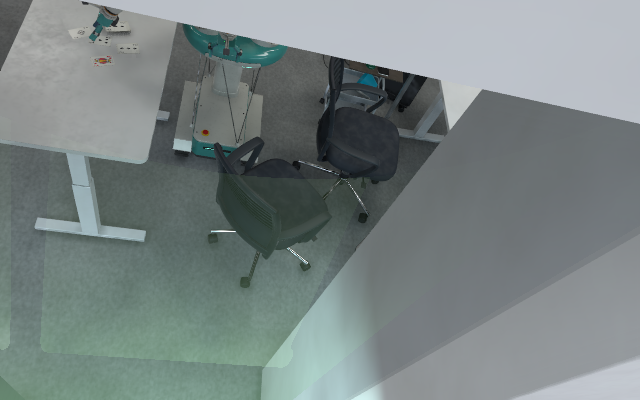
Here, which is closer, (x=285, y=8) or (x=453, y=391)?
(x=285, y=8)

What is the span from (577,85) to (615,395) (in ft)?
2.109

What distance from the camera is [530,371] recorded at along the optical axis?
0.661m

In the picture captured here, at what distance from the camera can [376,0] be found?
154 mm

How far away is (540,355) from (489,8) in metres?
0.600

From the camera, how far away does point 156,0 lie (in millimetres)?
153

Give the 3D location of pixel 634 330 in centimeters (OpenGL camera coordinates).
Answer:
(32.3, -13.4, -52.0)

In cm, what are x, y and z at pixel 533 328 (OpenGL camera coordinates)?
(28.1, -16.9, -66.8)

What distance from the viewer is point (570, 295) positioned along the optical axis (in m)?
0.613

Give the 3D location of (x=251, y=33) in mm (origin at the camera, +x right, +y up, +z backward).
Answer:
(-22, 54, -164)

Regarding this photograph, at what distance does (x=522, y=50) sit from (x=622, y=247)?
471 millimetres

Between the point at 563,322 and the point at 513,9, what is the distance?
0.558 metres

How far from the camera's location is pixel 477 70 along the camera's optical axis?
0.178m

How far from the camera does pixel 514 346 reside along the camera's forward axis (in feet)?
2.295

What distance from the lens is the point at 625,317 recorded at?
533 mm

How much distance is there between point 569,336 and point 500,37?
0.544 m

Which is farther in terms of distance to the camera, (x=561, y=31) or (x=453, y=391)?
(x=453, y=391)

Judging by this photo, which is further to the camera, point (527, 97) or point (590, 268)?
point (590, 268)

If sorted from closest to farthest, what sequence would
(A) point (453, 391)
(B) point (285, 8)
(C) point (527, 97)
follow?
(B) point (285, 8) → (C) point (527, 97) → (A) point (453, 391)

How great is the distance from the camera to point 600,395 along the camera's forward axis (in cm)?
66.9

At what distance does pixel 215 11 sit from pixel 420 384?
910 mm

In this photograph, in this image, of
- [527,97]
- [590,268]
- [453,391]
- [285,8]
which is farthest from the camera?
[453,391]

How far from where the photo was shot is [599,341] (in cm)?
56.1
